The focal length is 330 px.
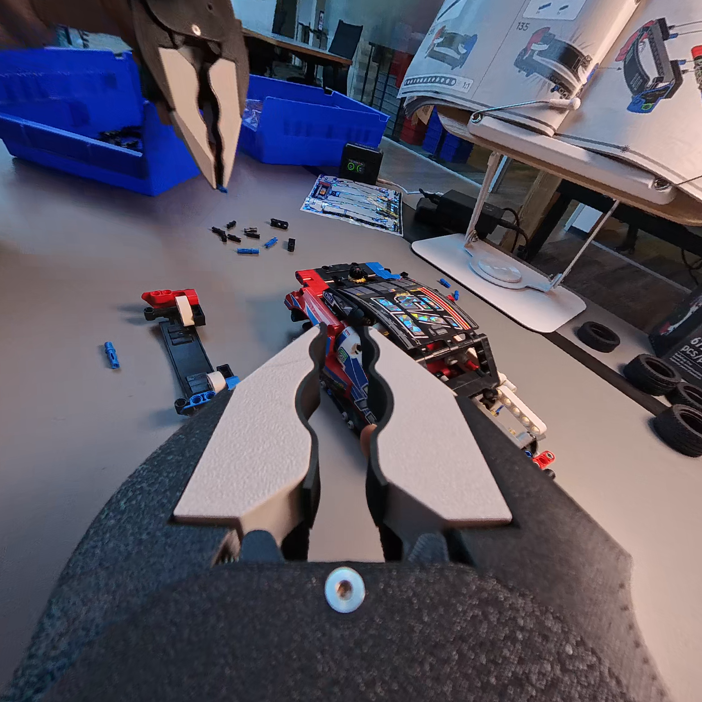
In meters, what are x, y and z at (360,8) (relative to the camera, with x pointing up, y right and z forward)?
(4.675, 0.126, 4.644)

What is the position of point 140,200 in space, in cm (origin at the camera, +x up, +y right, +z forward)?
(18.8, -26.3, 41.4)

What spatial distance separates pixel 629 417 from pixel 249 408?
1.213 feet

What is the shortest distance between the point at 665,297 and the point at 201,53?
3.42m

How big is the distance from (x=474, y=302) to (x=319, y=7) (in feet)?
22.42

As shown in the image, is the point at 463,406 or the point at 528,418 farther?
the point at 528,418

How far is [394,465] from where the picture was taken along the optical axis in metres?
0.07

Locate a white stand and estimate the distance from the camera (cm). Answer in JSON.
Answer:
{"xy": [505, 293], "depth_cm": 43.9}

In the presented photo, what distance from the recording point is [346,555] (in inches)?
6.86

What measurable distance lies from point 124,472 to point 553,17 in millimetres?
522

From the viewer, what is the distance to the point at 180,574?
0.05 metres

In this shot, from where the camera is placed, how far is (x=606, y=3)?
11.90 inches

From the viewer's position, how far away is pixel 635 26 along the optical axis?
0.30m

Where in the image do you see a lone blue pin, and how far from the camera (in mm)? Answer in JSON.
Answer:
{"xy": [111, 354], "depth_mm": 227}

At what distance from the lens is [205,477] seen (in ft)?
0.23

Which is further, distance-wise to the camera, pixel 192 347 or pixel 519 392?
pixel 519 392

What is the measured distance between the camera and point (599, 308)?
48.0cm

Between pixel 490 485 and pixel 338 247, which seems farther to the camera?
pixel 338 247

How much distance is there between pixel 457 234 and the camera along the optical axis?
1.892 ft

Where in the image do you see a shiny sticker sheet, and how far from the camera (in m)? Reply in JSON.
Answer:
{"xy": [354, 206], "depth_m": 0.552}
